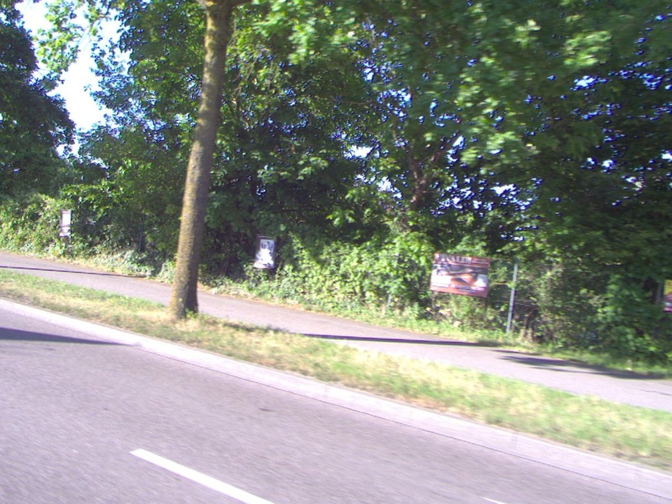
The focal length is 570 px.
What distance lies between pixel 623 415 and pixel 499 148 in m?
3.48

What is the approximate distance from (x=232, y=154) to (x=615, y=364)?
378 inches

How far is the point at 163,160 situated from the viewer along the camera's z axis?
17595mm

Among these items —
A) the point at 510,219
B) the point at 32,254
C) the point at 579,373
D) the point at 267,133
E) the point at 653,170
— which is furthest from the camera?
the point at 32,254

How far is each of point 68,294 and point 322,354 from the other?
595 centimetres

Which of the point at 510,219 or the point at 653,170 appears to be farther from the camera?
the point at 510,219

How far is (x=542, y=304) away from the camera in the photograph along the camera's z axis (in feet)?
43.6

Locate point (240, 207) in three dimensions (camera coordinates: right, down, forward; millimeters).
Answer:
(-2594, -1153, 15099)

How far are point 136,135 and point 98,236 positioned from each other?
13.2 feet

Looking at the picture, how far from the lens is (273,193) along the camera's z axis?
15416mm

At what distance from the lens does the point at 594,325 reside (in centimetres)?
1276

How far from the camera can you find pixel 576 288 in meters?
12.7

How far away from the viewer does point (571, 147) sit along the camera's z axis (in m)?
10.7

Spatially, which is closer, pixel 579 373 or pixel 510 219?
pixel 579 373

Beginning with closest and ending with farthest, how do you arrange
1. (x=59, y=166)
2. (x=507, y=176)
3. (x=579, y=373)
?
(x=579, y=373)
(x=507, y=176)
(x=59, y=166)

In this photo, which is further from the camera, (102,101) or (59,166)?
(59,166)

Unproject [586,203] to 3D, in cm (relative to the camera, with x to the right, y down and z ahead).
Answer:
(562, -105, 1391)

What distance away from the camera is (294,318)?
12.4 metres

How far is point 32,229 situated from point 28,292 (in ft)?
33.0

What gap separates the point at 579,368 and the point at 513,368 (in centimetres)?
160

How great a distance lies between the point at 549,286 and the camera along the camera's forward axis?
12852mm

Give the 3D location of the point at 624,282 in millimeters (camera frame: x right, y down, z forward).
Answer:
(5996, 615, 12994)

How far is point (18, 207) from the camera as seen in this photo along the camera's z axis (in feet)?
62.5
